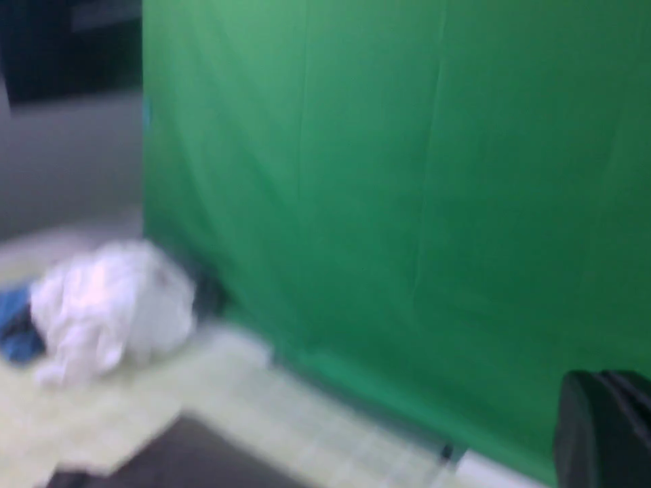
Prompt: How far from the camera would you say the spot at (523, 468) is, in millimetres?
Response: 665 mm.

Prompt: So how far away from us is the spot at (39, 354) in this picture, in millimetres?
Response: 791 mm.

Prompt: For this image, determine the depth of the shirt at (205, 461). Report lengths in millimetres.
Response: 652 mm.

Prompt: Tell which is farther away: the spot at (218, 195) or the spot at (424, 109).
Response: The spot at (218, 195).

